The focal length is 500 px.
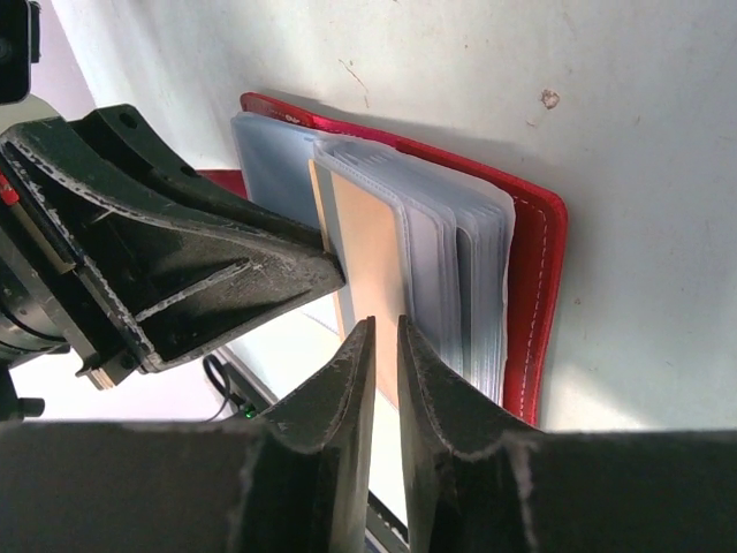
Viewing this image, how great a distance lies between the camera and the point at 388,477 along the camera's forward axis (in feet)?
0.93

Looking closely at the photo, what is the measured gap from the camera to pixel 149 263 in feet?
0.63

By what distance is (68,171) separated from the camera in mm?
173

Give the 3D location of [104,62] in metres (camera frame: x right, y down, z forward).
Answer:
(-0.223, -0.181, 0.428)

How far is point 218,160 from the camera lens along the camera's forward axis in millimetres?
289

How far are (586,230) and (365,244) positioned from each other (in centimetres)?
6.8

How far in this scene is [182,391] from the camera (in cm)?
76.3

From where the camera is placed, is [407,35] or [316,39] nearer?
[407,35]

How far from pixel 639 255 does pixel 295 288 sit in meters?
0.12

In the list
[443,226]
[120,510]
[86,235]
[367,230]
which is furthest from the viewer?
[86,235]

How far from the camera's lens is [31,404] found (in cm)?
26.6

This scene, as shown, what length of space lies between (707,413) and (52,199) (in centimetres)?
20.5

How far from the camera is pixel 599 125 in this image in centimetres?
9.3

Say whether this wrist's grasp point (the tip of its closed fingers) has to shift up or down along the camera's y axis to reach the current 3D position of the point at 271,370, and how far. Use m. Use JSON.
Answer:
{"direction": "down", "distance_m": 0.059}

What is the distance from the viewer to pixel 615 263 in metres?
0.10

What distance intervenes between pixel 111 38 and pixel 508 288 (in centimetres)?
37.9

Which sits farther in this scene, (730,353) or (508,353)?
(508,353)

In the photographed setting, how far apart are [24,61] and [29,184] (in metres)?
0.06

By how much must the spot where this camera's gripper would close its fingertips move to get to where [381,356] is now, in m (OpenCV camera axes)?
(-0.001, 0.011, 0.023)

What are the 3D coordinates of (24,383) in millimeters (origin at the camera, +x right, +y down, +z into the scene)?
(-426, 132, 632)

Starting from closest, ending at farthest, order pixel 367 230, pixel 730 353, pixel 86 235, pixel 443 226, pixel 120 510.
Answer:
pixel 120 510, pixel 730 353, pixel 443 226, pixel 367 230, pixel 86 235

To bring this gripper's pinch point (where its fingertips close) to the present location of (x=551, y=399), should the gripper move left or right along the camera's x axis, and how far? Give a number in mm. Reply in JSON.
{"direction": "right", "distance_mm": 46}

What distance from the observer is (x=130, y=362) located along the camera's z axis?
0.20 meters

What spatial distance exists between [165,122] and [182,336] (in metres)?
0.20

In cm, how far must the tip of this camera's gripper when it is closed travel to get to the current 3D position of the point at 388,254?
2.5

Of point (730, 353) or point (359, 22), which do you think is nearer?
point (730, 353)

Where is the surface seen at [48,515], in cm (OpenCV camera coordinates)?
(-1.9, 1.4, 3.0)
